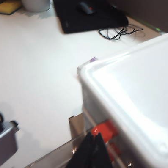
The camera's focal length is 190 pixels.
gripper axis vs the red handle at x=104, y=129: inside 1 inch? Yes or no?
no
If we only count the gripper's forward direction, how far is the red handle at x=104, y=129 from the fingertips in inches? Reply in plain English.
Looks like 2.3 inches.
